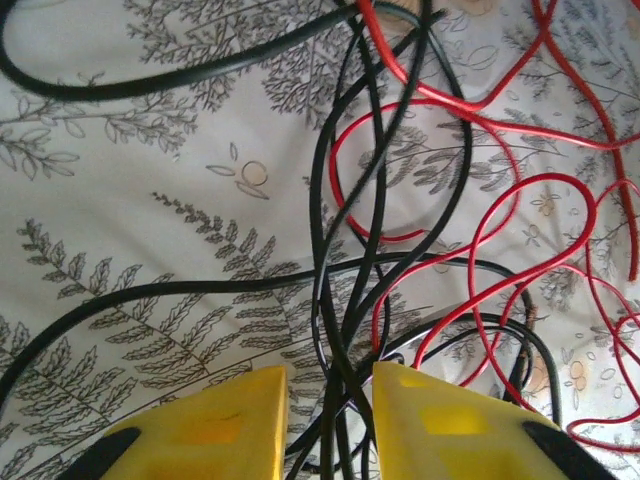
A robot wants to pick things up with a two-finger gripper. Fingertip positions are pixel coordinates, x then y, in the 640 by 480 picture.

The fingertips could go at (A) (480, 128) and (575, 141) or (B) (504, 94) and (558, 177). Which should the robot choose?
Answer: A

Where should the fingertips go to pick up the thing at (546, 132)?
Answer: [[496, 134], [563, 138]]

